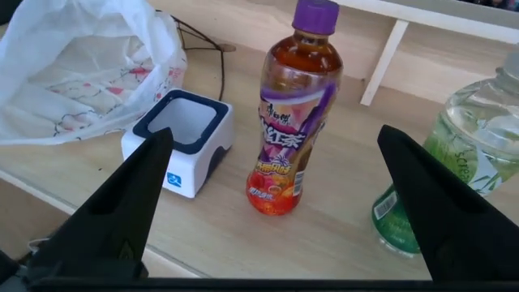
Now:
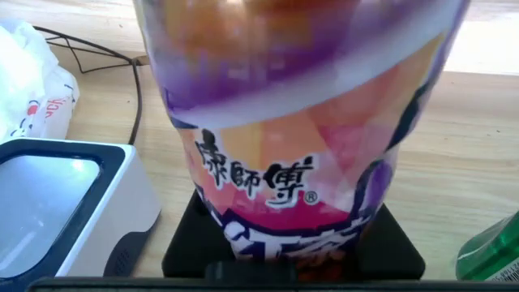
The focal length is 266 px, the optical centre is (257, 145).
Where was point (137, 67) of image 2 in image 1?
[223, 54]
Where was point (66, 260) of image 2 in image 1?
[205, 145]
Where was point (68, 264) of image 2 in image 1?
[203, 149]
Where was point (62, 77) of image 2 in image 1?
[181, 54]
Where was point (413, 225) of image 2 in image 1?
[369, 187]
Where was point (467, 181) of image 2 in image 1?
hidden
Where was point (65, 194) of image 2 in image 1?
[200, 120]
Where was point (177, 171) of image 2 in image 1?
[242, 127]
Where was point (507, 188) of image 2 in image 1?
hidden
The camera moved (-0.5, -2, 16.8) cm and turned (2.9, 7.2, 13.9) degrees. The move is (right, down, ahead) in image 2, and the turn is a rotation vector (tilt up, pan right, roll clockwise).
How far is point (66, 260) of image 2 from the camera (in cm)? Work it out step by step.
Same point in image 1: (205, 145)
Lens distortion: small
Without the rotation = (205, 145) rotated by (-2.9, -7.2, -13.9) degrees = (173, 176)
Shift in x = 173 − 66 = 107 px
Pixels from centre = 173 − 257 = -84 px
Depth = (focal length × move right − pixels from centre × move ahead) ÷ shift = (266 × (-0.5) − (-84) × 16.8) ÷ 107 = (-133 − (-1411.2)) ÷ 107 = 1278.2 ÷ 107 = 11.9 cm
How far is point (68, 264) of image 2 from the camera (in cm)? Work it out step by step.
Same point in image 1: (203, 149)
Lens distortion: small
Without the rotation = (203, 149) rotated by (-2.9, -7.2, -13.9) degrees = (172, 180)
Shift in x = 172 − 68 = 104 px
Pixels from centre = 172 − 257 = -85 px
Depth = (focal length × move right − pixels from centre × move ahead) ÷ shift = (266 × (-0.5) − (-85) × 16.8) ÷ 104 = (-133 − (-1428)) ÷ 104 = 1295 ÷ 104 = 12.5 cm
